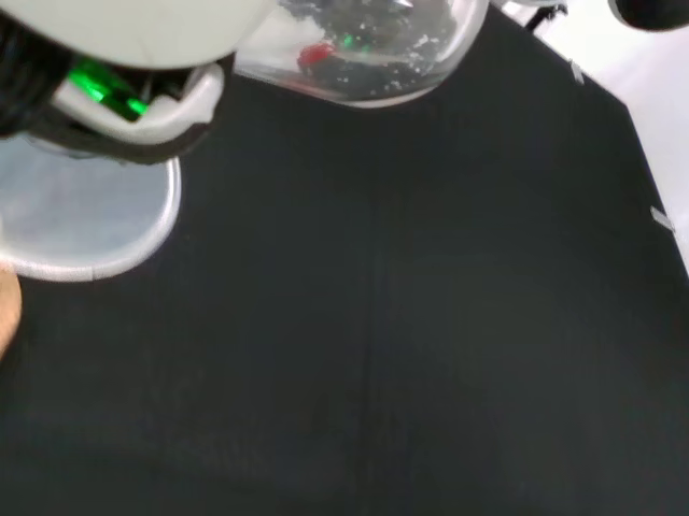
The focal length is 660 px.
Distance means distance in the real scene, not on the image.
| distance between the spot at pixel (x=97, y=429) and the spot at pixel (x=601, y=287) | 51.6 cm |
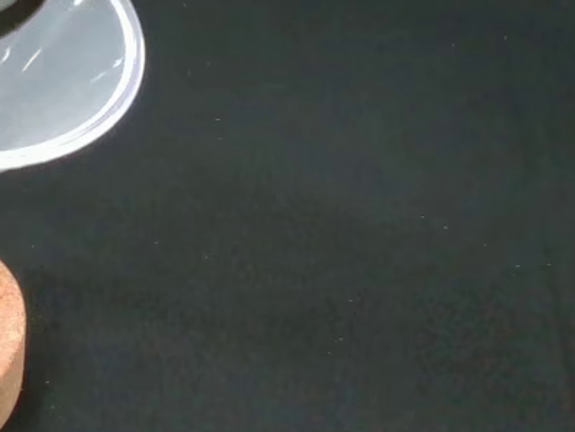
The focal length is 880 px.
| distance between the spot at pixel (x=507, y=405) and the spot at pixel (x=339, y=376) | 6.4 cm |
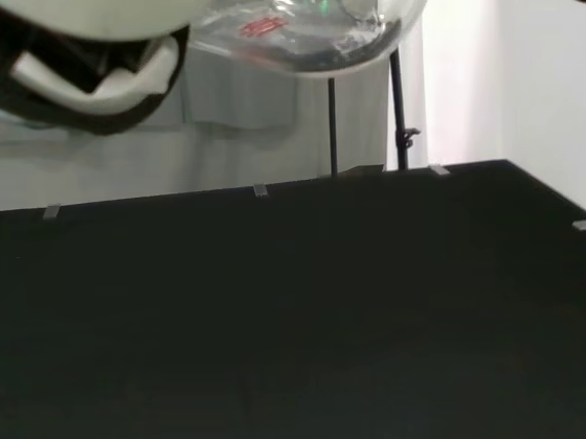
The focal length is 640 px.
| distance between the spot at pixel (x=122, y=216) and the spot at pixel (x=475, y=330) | 50.6 cm |
